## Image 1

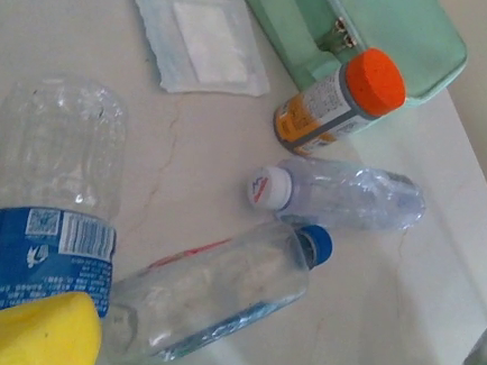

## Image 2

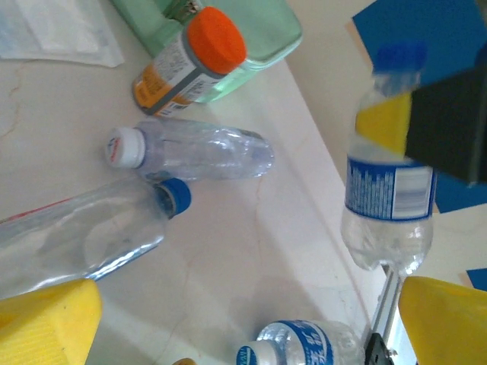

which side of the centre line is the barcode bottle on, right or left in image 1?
left
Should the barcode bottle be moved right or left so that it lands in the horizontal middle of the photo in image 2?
left
